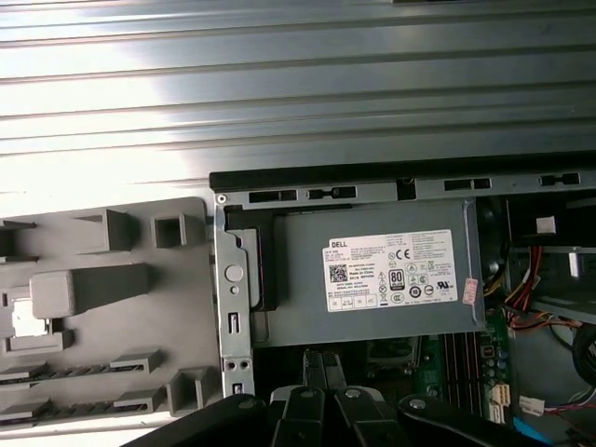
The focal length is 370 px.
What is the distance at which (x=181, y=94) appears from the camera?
0.38 meters

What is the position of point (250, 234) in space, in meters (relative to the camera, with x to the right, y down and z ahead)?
(-0.026, 0.003, 0.204)

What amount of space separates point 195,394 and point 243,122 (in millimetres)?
272

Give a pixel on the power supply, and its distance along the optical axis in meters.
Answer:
(372, 276), 0.217 meters

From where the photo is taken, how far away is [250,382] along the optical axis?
19.8 centimetres

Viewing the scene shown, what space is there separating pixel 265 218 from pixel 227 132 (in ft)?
0.66

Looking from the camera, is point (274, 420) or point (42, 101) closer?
point (274, 420)

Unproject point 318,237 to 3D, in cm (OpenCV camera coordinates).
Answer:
(1.2, 0.5, 21.8)

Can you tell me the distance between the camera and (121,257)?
36.5 cm

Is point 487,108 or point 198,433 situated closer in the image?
point 198,433

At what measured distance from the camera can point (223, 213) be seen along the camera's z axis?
0.21 metres

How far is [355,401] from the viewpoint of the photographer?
10.8cm

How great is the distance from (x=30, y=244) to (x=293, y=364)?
0.29 m

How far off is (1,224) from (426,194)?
36.2 centimetres

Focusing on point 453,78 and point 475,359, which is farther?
point 453,78

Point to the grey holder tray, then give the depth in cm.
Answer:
(112, 278), 29.3 cm

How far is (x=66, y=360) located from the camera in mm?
361

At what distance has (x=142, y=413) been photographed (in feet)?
1.10

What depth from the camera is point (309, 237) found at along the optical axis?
0.713 feet
